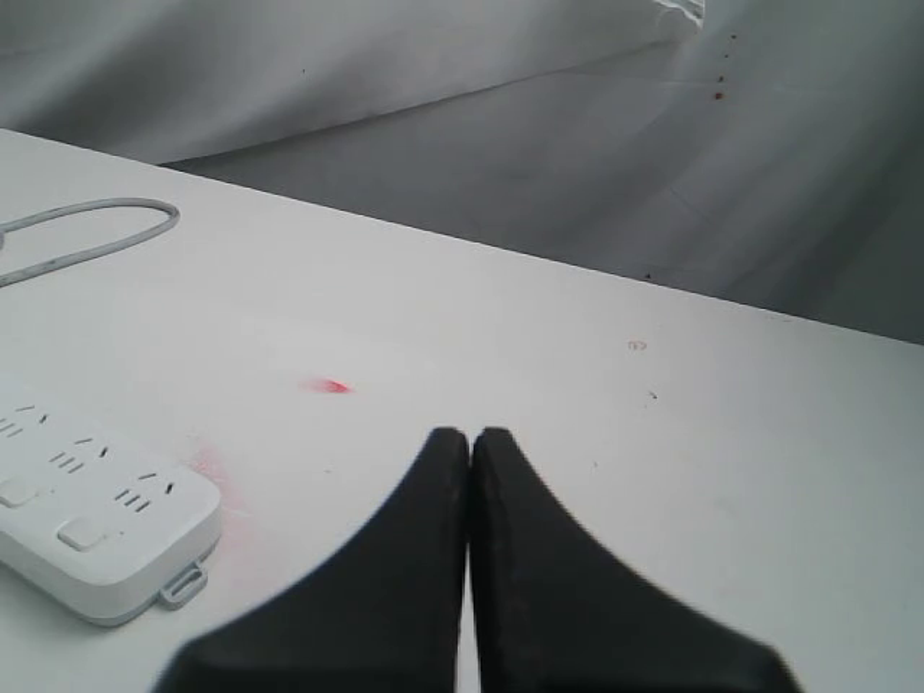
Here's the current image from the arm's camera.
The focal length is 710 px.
Q1. Where would you grab the switch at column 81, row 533, its right or left side, to pull it out toward the nearest side edge of the image?
A1. Left.

Q2. Which edge of the image, right or left, is the power strip closer to than the gripper is?
A2. Left.

